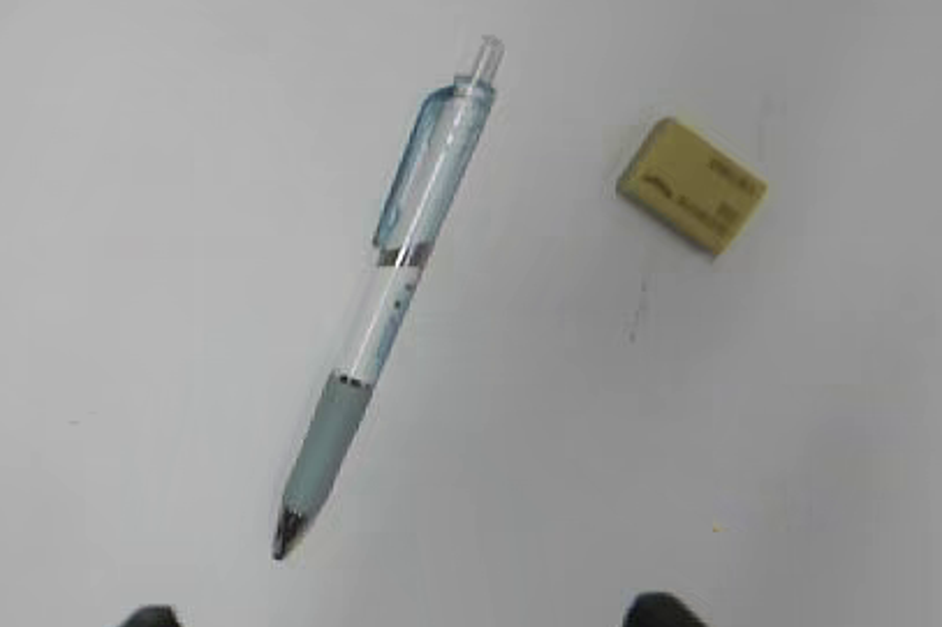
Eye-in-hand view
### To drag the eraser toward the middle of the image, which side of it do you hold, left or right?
left

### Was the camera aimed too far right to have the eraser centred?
no

